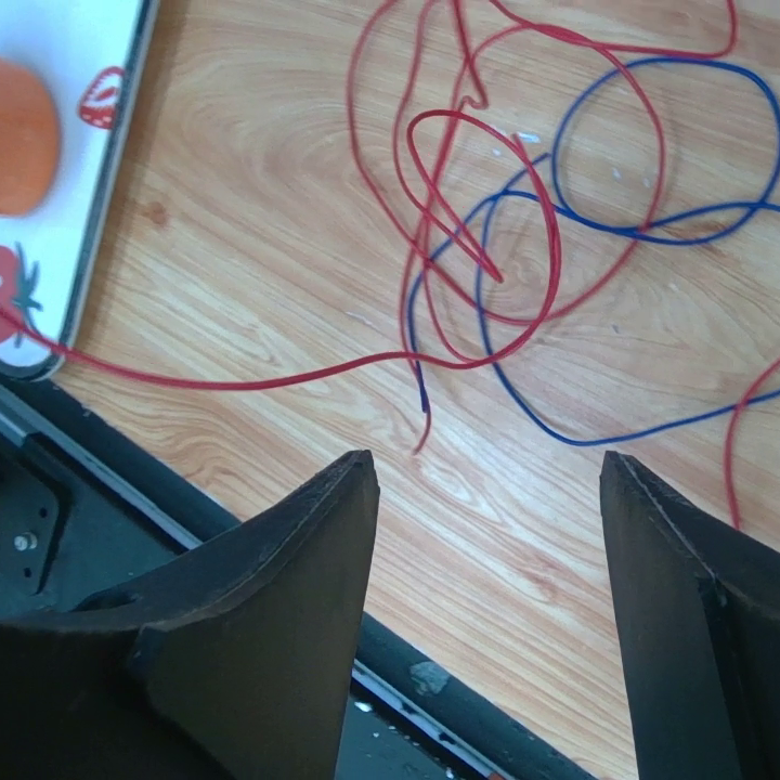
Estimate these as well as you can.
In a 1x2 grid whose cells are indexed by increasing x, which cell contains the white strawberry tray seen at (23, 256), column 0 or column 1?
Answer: Column 0.
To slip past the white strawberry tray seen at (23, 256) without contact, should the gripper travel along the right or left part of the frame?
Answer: Right.
